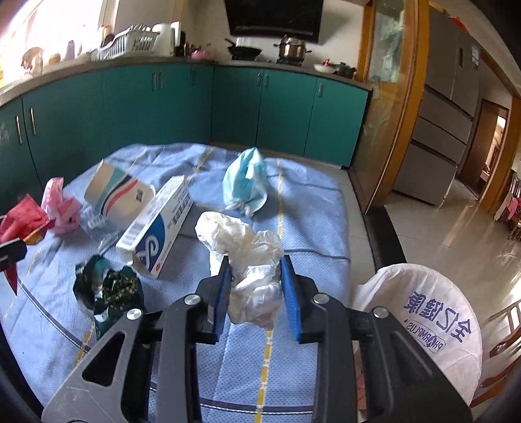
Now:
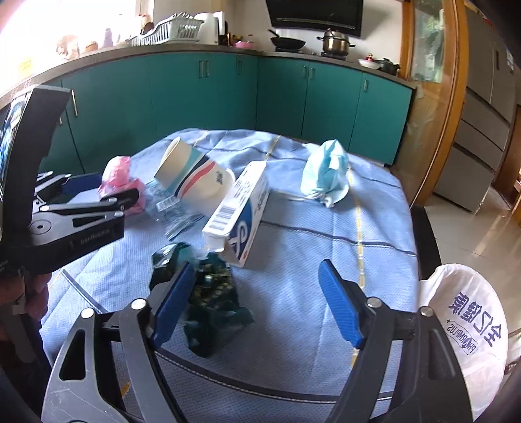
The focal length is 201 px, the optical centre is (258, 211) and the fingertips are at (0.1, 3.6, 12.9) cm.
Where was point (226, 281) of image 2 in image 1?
[129, 286]
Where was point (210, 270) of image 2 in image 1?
[117, 277]
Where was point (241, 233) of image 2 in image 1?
[151, 247]
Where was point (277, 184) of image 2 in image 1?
[202, 197]
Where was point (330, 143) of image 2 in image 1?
[248, 152]
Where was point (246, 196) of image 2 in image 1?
[156, 212]
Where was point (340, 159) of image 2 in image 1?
[257, 168]
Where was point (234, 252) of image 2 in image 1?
[144, 264]
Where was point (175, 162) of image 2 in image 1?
[98, 184]
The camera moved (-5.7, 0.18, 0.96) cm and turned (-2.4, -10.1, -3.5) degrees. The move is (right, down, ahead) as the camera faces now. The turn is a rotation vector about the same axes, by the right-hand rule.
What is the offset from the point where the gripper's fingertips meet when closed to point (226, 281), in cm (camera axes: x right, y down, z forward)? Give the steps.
In image 1: (129, 286)
Lens distortion: too large to triangulate
Depth ≈ 13.1 cm
Right of the camera ≈ -2.2 cm
Down from the camera ≈ 4.8 cm
From the fingertips = (right, down, depth) - fingertips = (-2.2, 4.8, 13.1) - (0.1, 3.6, 12.9) = (-2.3, 1.2, 0.2) cm
Between the fingers? maybe
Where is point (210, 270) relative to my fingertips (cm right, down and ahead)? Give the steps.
In image 1: (117, 277)
Lens distortion: too large to triangulate
Depth ≈ 13.4 cm
Right of the camera ≈ -3.4 cm
Down from the camera ≈ 4.2 cm
From the fingertips = (right, down, depth) - fingertips = (-3.4, 4.2, 13.4) - (0.1, 3.6, 12.9) = (-3.5, 0.6, 0.5) cm
Between the fingers? maybe
